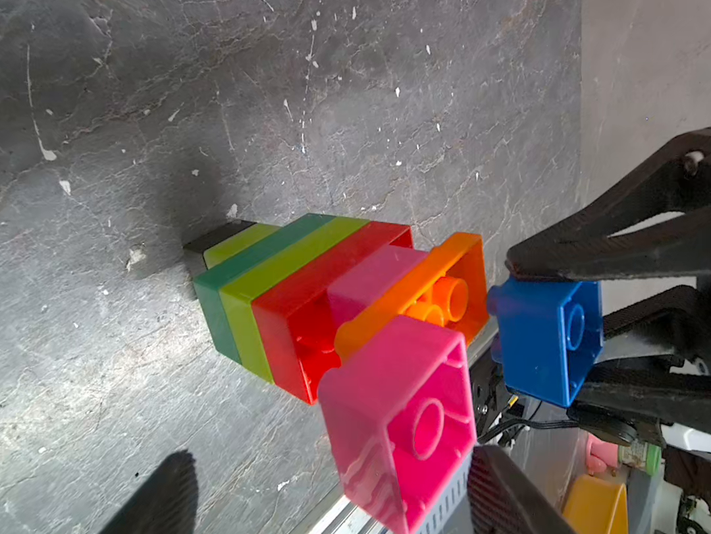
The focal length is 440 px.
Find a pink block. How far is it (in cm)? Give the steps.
Location: (395, 399)
Edge pixels: (344, 490), (457, 331)
Span in the image = √((457 - 344)² + (490 - 331)²) = 195 px
Real span ≈ 4.1 cm
Distance from the camera = focal length × real span / span in the image = 440 × 4.1 / 195 = 9.3 cm
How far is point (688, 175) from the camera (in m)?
0.138
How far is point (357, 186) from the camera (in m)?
0.292
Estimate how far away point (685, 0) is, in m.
0.562
